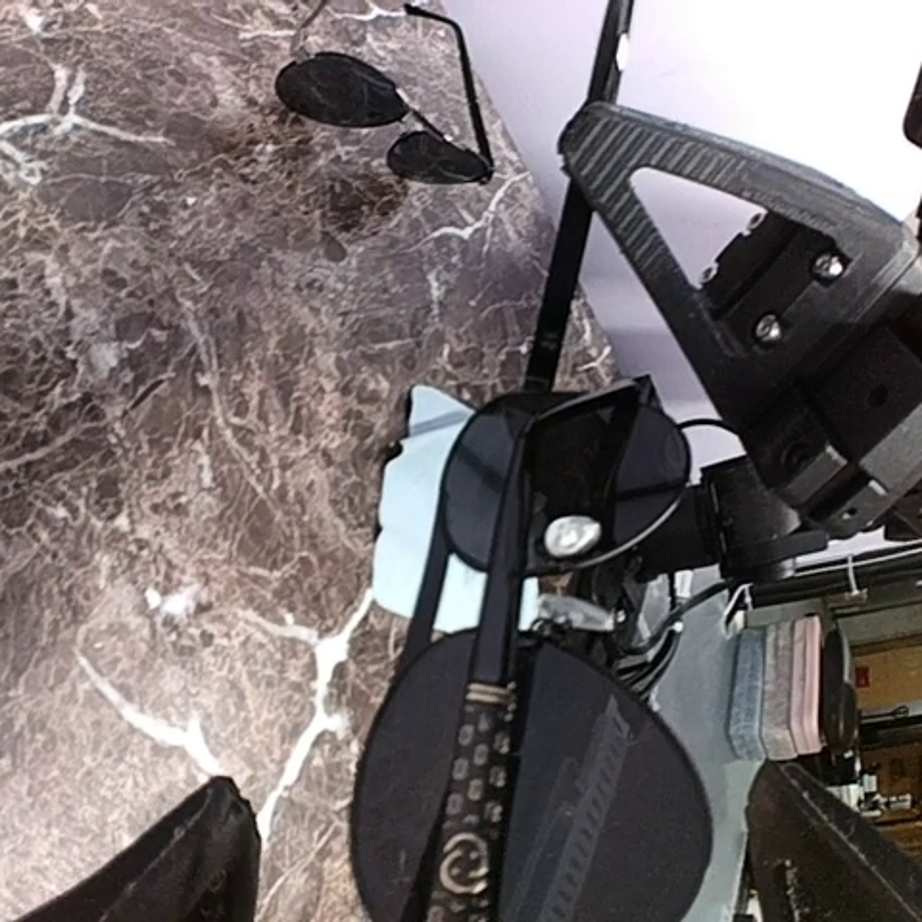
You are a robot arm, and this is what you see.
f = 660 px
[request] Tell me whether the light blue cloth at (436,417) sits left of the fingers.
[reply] Yes.
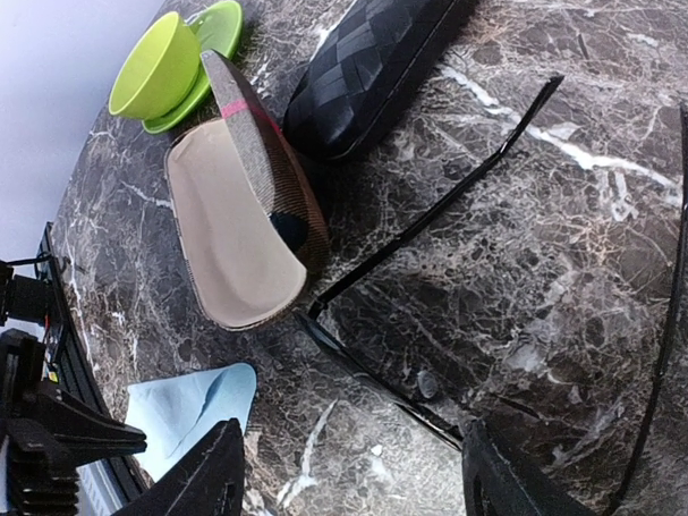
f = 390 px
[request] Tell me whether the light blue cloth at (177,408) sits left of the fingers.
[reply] Yes.
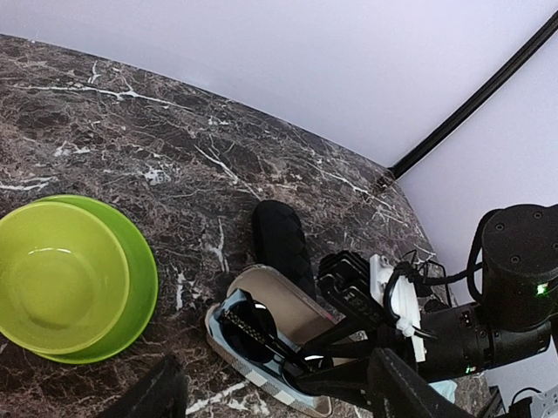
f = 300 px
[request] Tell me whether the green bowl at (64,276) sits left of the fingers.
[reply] Yes.
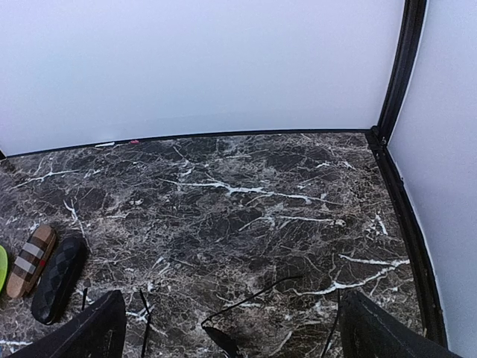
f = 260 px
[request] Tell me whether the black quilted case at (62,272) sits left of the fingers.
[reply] Yes.
